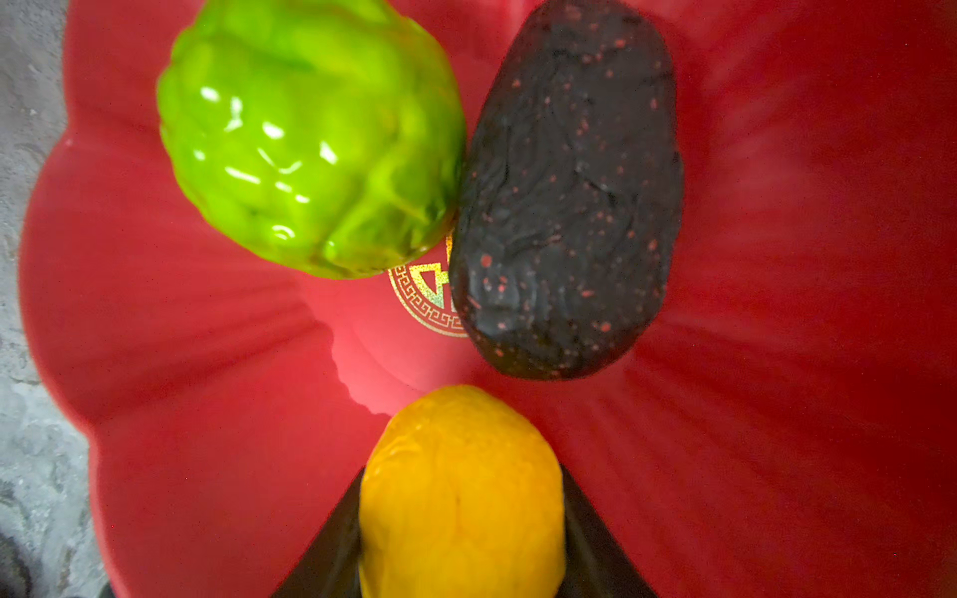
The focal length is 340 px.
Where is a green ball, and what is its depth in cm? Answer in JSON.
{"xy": [314, 119], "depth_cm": 6.1}
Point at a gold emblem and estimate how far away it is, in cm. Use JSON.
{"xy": [423, 300], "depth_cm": 12.5}
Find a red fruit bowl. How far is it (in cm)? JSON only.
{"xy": [759, 447], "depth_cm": 8.5}
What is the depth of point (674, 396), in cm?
10.1
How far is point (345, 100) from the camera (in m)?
0.061
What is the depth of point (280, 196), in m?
0.065
